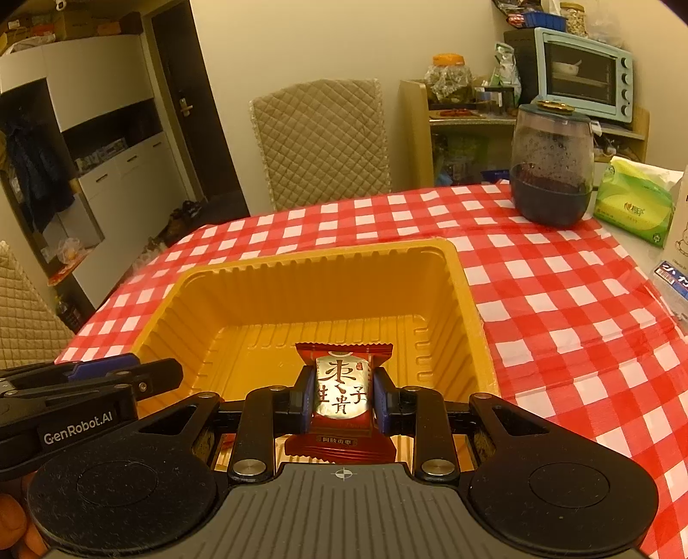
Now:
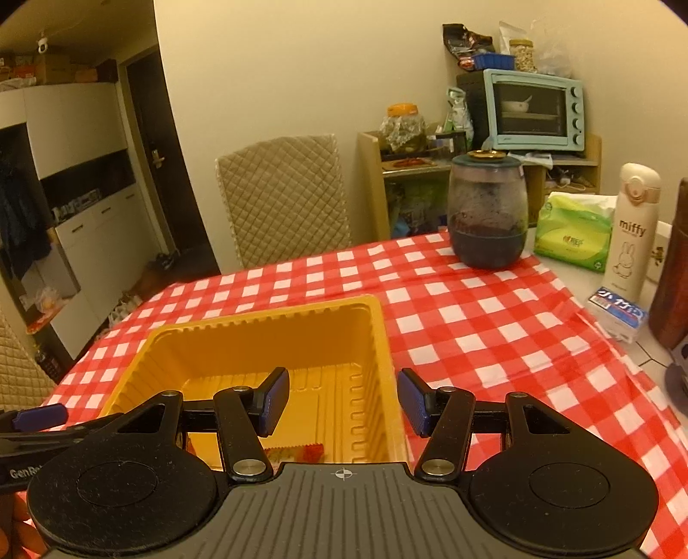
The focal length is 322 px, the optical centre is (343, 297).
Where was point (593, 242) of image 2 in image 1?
[654, 213]
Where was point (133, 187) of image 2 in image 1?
[160, 135]
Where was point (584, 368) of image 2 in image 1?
[651, 343]
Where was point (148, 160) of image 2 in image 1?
[175, 109]
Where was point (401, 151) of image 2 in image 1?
[447, 101]
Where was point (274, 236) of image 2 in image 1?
[311, 180]
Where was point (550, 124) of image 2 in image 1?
[599, 91]
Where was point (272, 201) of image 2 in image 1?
[310, 144]
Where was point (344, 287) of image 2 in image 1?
[399, 231]
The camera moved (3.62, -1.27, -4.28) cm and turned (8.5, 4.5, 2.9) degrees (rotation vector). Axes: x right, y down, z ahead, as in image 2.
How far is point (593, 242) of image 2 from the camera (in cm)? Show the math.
In image 1: (654, 213)
Lens distortion: too large to triangulate
Estimated depth ≈ 38.5 cm
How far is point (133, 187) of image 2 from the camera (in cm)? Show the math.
In image 1: (160, 135)
Lens distortion: too large to triangulate
Estimated depth ≈ 242.7 cm
